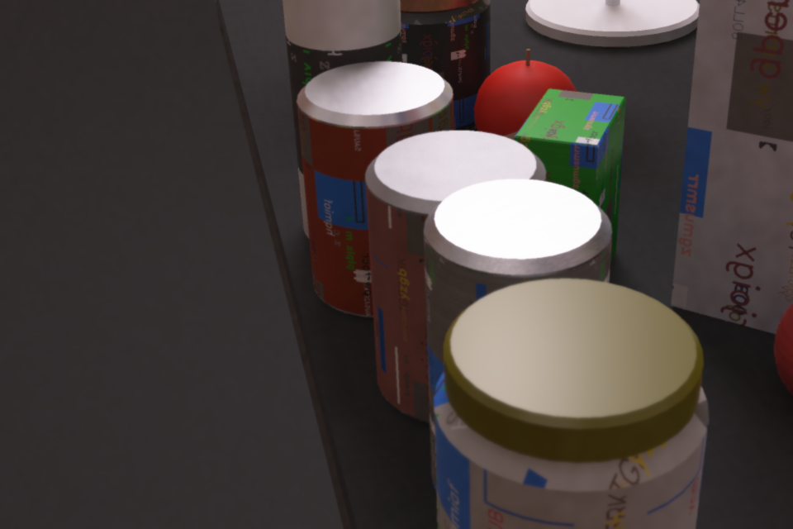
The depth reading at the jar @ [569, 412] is 30 cm.
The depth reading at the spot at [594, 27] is 89 cm.
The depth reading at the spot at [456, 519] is 33 cm.
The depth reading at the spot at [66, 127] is 293 cm.
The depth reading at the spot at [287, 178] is 72 cm.
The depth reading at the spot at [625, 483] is 30 cm.
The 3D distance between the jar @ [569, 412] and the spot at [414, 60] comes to 45 cm.
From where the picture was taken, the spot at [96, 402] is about 194 cm away.
